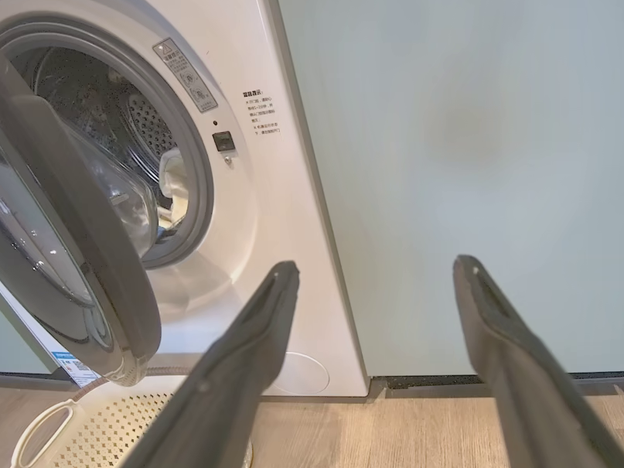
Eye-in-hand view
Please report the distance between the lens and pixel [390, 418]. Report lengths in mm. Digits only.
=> 604
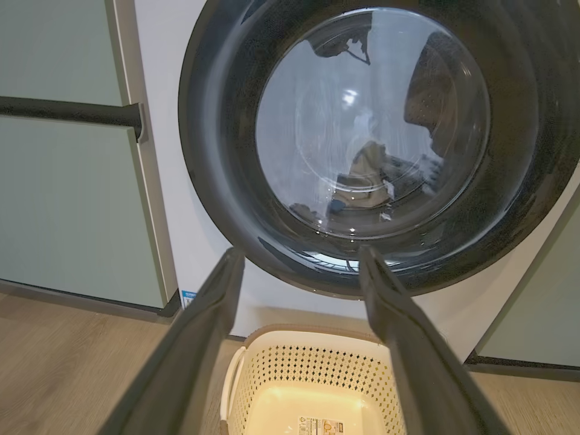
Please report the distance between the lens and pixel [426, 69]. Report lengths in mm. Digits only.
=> 326
